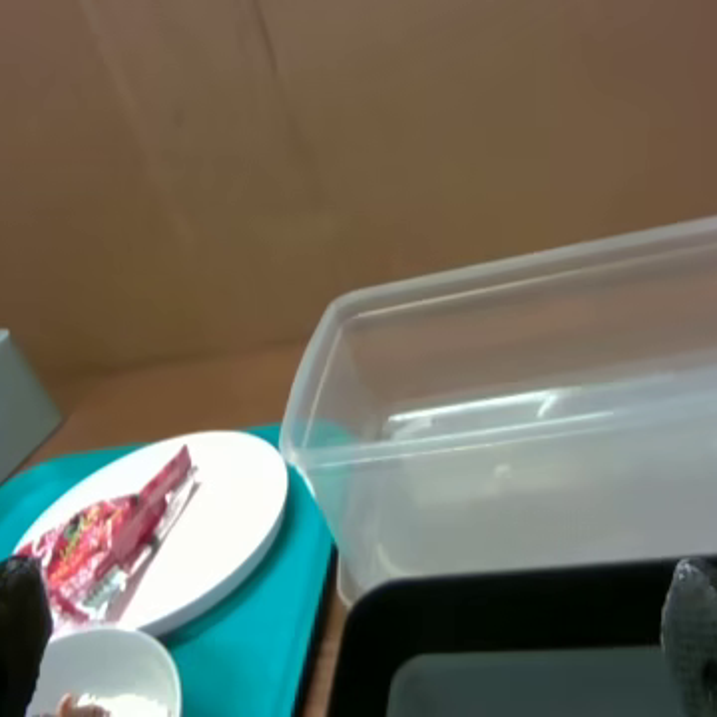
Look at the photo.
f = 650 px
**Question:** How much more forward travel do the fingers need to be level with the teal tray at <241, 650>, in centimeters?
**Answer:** 16.5 cm

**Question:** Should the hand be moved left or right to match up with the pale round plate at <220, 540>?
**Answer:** left

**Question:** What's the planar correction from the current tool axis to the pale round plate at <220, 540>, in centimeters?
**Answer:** left by 8.3 cm, down by 19.5 cm

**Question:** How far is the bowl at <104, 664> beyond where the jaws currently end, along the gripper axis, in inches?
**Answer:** 5.5 in

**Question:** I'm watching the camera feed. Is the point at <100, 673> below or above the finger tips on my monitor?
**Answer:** below

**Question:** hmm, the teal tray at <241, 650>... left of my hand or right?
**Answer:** left

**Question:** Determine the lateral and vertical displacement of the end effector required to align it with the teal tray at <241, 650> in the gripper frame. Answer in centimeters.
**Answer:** left by 5.8 cm, down by 20.2 cm

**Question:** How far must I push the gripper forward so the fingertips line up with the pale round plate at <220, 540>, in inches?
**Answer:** 9.4 in

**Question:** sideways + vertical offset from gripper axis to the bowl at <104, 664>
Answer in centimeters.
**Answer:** left by 11.7 cm, down by 18.3 cm

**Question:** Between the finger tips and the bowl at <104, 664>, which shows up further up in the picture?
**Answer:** the finger tips

